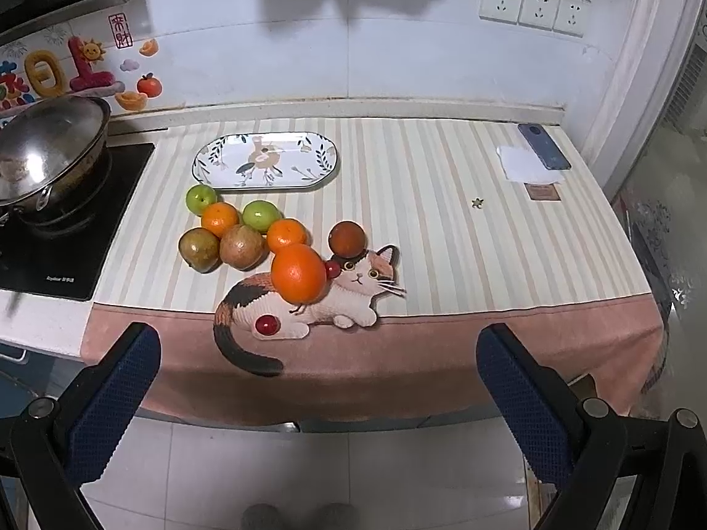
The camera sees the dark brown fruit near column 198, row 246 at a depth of 54.5 cm.
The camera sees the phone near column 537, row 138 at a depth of 76.1 cm.
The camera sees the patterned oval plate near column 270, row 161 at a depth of 73.0 cm.
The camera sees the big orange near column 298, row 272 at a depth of 49.9 cm.
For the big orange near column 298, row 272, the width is 7.4 cm.
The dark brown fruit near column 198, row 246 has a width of 6.8 cm.
